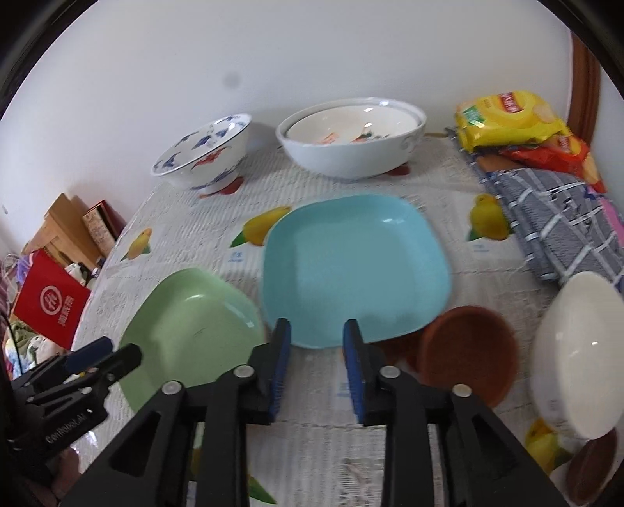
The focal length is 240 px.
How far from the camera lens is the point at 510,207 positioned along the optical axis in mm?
189

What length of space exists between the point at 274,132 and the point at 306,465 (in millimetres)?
480

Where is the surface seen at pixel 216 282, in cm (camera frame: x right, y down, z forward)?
(-8.6, 1.4, 19.3)

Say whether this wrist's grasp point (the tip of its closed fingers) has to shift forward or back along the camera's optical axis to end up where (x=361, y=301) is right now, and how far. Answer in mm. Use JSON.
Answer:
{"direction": "forward", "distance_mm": 60}

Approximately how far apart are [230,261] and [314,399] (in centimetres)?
16.4

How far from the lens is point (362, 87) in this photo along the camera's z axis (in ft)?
1.045

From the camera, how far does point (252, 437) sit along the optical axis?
0.140 m

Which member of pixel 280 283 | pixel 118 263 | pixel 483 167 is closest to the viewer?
pixel 280 283

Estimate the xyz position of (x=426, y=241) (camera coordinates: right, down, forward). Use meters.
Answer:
(0.089, -0.019, 0.182)

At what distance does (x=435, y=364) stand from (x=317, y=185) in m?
0.247

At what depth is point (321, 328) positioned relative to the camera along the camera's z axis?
0.598 ft

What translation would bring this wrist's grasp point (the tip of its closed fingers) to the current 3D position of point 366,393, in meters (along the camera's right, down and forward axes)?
(0.014, 0.003, -0.063)

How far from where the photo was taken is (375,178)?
0.283 m

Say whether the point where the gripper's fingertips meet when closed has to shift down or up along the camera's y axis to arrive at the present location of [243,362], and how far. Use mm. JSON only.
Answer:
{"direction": "down", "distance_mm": 38}

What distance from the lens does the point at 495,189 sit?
8.62 inches

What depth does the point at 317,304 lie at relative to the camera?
196 millimetres

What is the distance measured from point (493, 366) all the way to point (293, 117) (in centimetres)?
38.4

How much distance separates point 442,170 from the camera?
0.900 ft

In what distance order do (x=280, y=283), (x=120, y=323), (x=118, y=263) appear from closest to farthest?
1. (x=280, y=283)
2. (x=120, y=323)
3. (x=118, y=263)

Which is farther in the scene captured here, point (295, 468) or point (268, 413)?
point (295, 468)

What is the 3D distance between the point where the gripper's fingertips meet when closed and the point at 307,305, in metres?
0.068

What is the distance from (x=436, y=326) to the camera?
0.135 metres

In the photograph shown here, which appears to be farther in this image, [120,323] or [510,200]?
[120,323]

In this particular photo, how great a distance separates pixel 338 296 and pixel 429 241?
8.8 centimetres

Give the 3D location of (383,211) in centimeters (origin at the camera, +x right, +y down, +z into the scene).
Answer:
(6.4, -5.2, 22.2)

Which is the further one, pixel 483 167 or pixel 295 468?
pixel 483 167

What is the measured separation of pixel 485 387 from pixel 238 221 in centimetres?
29.5
